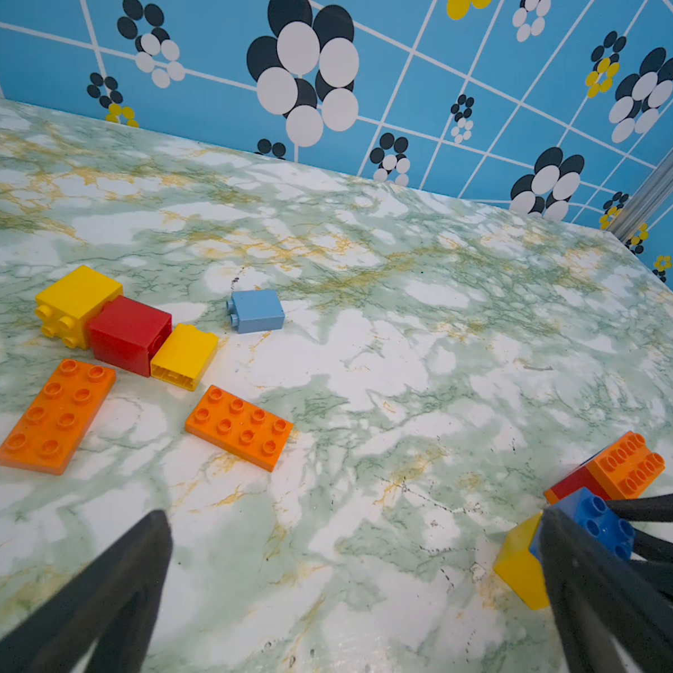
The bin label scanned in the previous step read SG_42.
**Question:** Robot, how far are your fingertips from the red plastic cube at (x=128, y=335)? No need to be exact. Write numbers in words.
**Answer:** Twenty-one centimetres

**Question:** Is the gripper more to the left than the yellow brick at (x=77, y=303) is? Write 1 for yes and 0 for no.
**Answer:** 0

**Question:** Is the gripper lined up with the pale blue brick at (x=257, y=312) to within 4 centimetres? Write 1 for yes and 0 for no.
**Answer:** 0

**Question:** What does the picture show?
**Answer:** Colourful toy building bricks are scattered on a marble-patterned surface, with dark gripper fingers at the bottom of the view.

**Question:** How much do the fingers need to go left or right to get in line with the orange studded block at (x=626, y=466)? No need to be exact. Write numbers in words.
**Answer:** Twenty centimetres to the right

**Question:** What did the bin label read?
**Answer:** SG_42

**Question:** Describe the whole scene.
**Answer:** Yellow, red, orange and blue toy bricks lie on a white and green marble-patterned surface, mostly on the left, with a few more at the right edge beside something black. Behind them is a blue tiled backdrop with black, white and yellow flower-like dot patterns. Two blurry dark gripper fingers reach in from the bottom.

